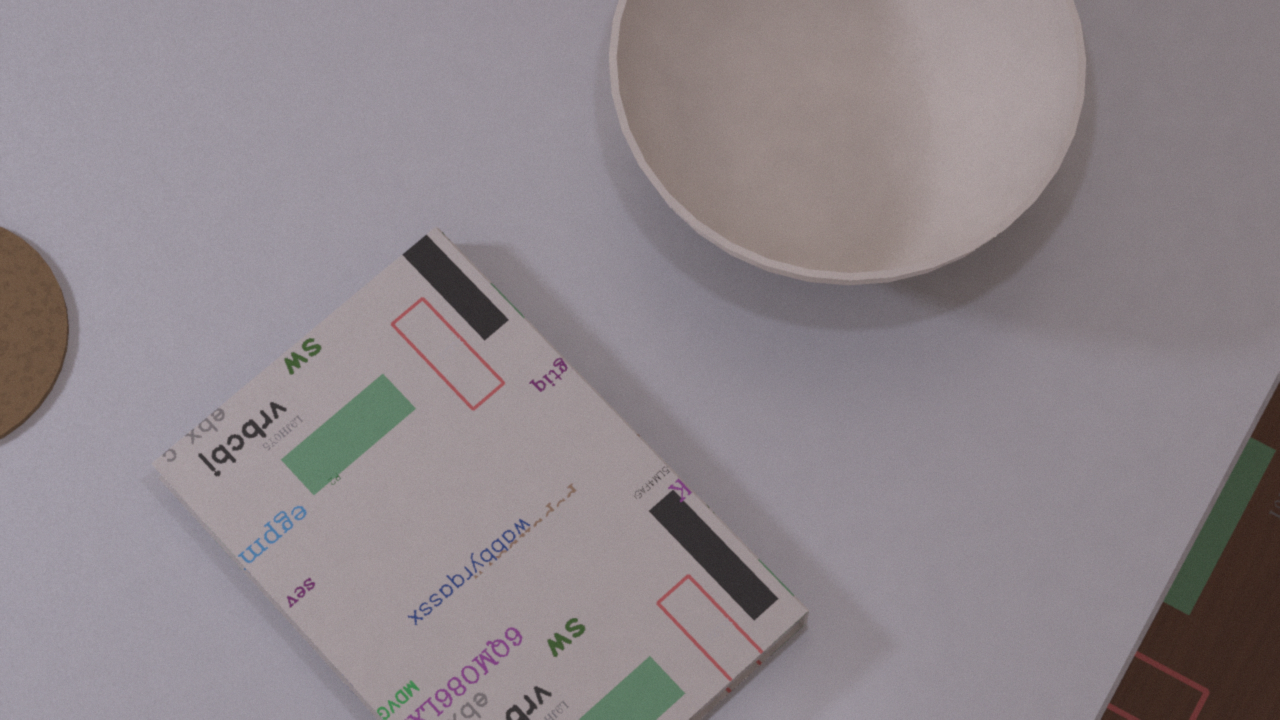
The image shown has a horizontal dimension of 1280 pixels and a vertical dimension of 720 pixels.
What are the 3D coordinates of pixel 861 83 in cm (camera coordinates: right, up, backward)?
(9.1, 11.3, -124.6)

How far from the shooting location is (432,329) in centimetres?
119.5

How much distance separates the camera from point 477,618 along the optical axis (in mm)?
1155

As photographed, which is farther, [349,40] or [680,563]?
[349,40]

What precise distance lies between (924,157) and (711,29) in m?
0.101

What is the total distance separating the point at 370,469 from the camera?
3.855 ft

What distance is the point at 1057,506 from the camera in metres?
1.188

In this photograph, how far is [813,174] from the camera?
1.233 metres

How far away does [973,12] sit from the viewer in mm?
1237

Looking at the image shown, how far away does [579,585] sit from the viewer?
1159 millimetres

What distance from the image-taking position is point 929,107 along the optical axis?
1.242 meters

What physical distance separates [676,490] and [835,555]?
6.8cm

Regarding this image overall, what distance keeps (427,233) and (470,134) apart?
0.057m

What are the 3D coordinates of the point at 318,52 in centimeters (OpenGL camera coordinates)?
(-13.3, 12.7, -125.7)

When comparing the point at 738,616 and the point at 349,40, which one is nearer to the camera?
the point at 738,616

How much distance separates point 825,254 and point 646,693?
0.192 m

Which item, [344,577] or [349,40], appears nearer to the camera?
[344,577]
